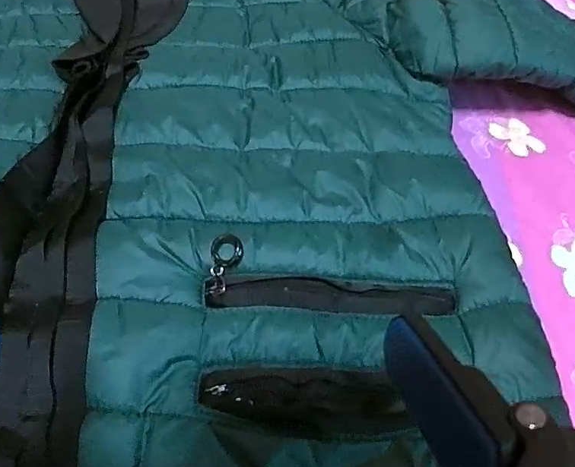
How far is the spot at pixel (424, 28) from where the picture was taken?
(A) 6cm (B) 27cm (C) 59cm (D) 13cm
B
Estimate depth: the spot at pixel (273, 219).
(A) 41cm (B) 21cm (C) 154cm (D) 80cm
B
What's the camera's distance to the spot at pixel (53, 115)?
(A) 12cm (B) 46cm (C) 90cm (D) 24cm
D
